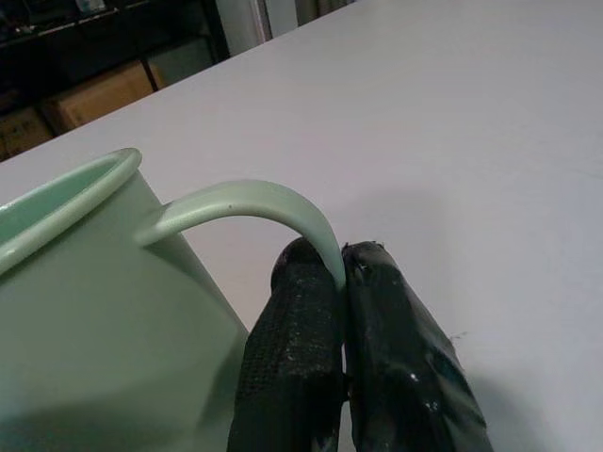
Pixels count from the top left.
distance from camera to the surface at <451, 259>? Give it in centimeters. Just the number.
19.6

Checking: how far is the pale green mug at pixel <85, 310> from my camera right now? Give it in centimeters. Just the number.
7.2

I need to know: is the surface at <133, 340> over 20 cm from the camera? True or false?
false

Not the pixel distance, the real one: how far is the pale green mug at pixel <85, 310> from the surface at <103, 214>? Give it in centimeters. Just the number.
1.8

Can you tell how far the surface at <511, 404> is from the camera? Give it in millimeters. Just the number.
139

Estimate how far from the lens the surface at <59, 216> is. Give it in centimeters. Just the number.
6.8

